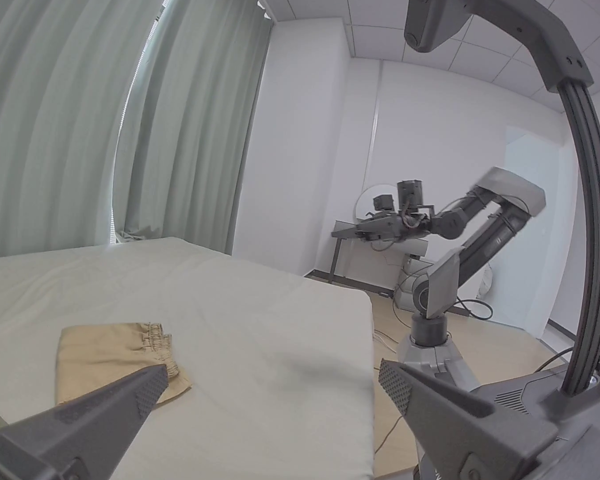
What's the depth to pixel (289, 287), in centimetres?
109.7
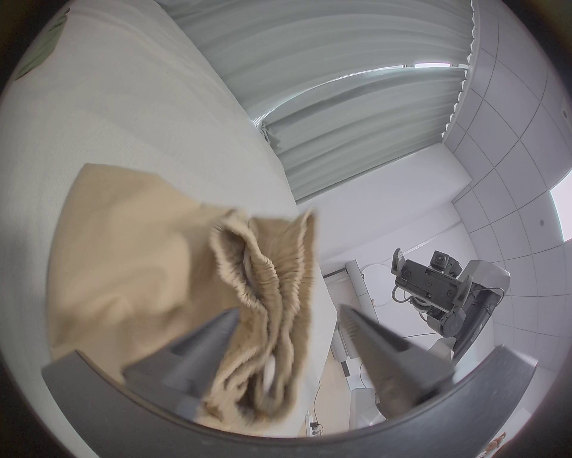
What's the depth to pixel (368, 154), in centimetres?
163.8
